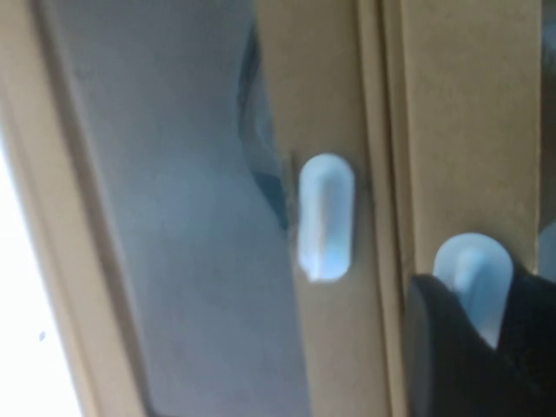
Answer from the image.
how far the point at 495,362 from the point at 506,371
(in inches)
=> about 0.1 inches
Please report the distance between the lens and the point at 410,290. (in inches)
=> about 4.6 inches
Estimate the distance from the camera to the point at 413,318. (in inches)
=> about 4.6 inches
depth of the point at 495,362
(in inches)
=> about 3.1 inches
Depth estimate for the point at 526,323, please. (in inches)
=> about 4.0 inches
is the camera less than 5 inches away from the point at 526,360
=> yes
What's the straight distance from the point at 508,333 over to the point at 410,290, in inches?
=> about 0.8 inches
What's the depth to the point at 506,371, in inches?
=> about 3.0 inches
